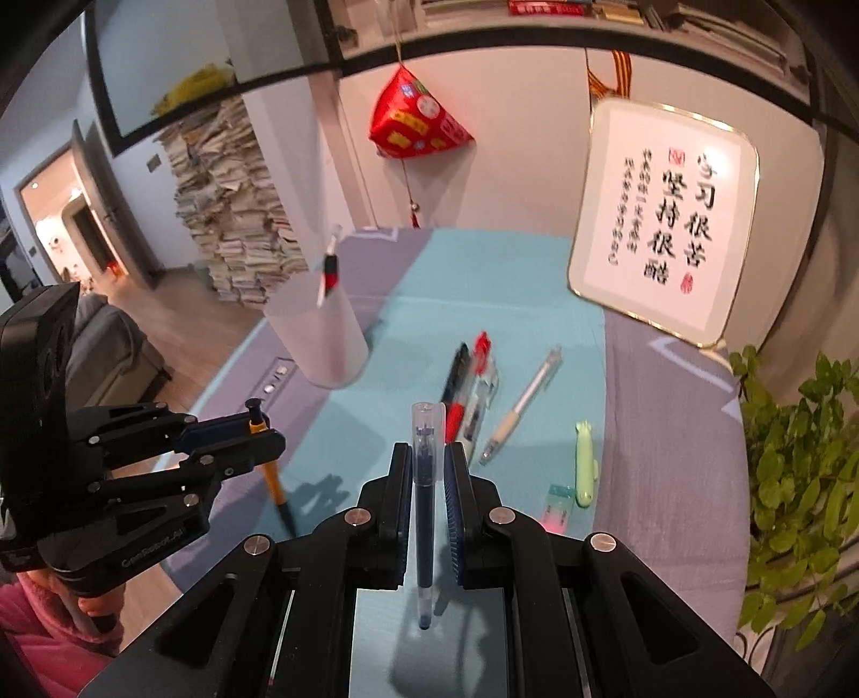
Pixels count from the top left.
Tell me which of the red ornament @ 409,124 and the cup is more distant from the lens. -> The red ornament
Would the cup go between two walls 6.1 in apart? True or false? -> True
